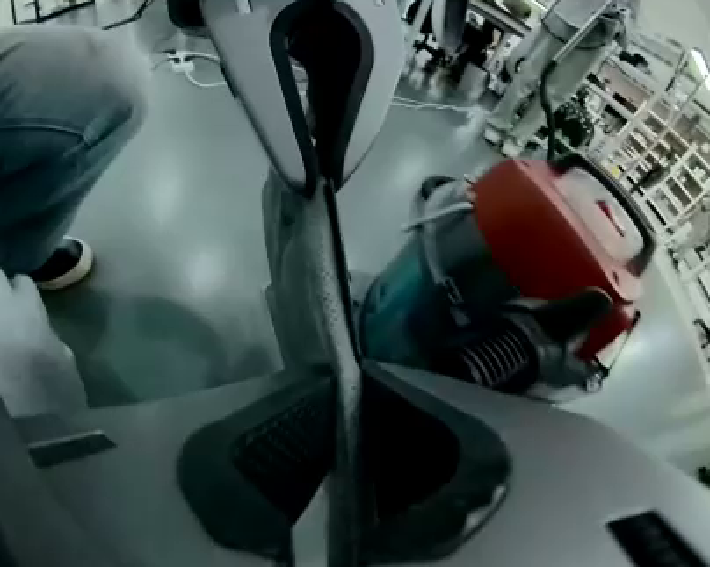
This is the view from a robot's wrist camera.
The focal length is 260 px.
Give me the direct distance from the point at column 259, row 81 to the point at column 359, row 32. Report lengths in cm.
5.5cm
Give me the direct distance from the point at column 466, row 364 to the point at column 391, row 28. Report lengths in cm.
17.6cm
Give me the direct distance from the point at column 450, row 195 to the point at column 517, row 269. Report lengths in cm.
10.9cm
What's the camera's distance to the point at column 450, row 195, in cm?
25.2cm
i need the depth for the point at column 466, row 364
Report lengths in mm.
135mm
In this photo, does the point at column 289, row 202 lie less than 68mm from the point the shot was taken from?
No
